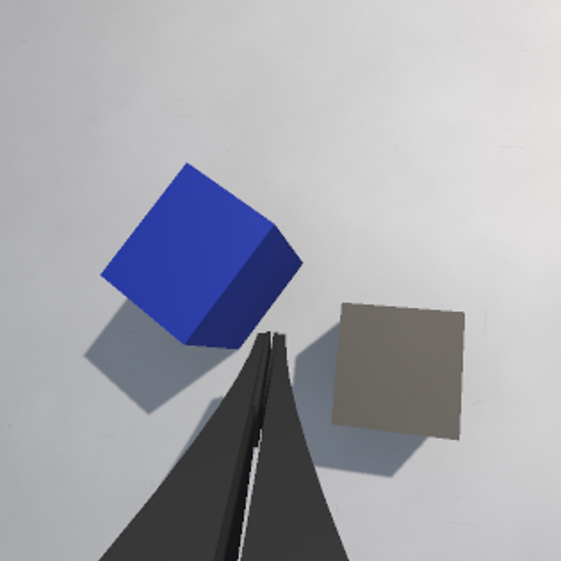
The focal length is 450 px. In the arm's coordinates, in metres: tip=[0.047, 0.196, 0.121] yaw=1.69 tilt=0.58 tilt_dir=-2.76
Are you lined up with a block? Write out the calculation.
Block: at (203, 264)
Going straight down, the gripper lands at: (297, 352)
Gap right in the picture ~ -0.023 m
Gap up in the picture ~ 0.028 m
Picture right, in the arm's axes = (cos(yaw), sin(yaw)) = (cos(1.69), sin(1.69)) = (-0.119, 0.993)
Picture up, in the arm's axes = (-sin(yaw), cos(yaw)) = (-0.993, -0.119)
Move = gap right * picture right + gap up * picture up = -0.023 * (-0.119, 0.993) + 0.028 * (-0.993, -0.119) = (-0.025, -0.026) m
New position = tip + move = (0.047, 0.196) + (-0.025, -0.026) = (0.022, 0.170) m
Distance to move = sqrt((-0.025)**2 + (-0.026)**2) = 0.036 m
Lined up (within 0.02 m)? 0.036 >= 0.02, so no
